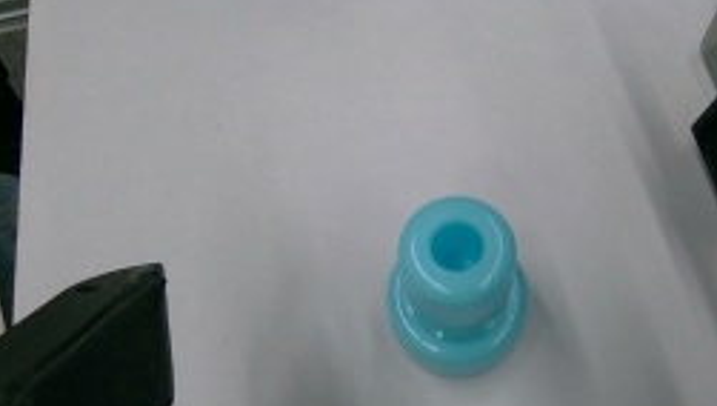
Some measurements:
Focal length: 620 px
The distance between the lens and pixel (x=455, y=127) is 14.0 cm.
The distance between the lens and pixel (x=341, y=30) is 15.6 cm.
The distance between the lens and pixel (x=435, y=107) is 14.3 cm.
